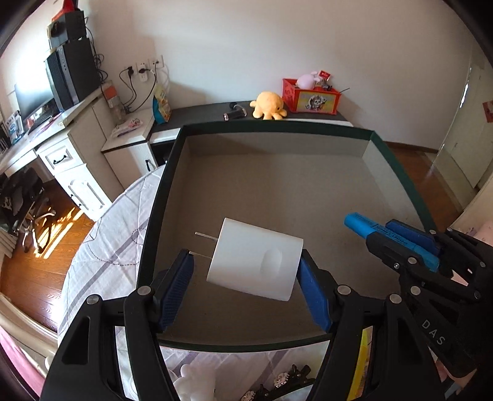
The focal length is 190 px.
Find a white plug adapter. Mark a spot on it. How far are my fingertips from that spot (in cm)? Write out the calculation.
Where the fingertips would meet: at (241, 252), depth ≈ 13.1 cm
White plug adapter: at (254, 259), depth ≈ 10.1 cm
Forward = object depth - fingertip depth = 10.1 - 13.1 = -3.0 cm
Right of the fingertips ≈ 0.7 cm
Down from the fingertips ≈ -0.4 cm
Straight-line distance = √(forward² + right² + down²) = √((-3.0)² + 0.7² + (-0.4)²) = 3.1 cm
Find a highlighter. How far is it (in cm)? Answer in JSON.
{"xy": [369, 228], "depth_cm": 13.4}
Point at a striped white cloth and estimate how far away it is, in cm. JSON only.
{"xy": [101, 246], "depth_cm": 17.6}
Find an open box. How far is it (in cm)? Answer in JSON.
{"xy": [160, 197], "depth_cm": 15.7}
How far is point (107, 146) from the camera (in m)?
0.817
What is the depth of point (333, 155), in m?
0.261
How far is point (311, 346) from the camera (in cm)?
12.2
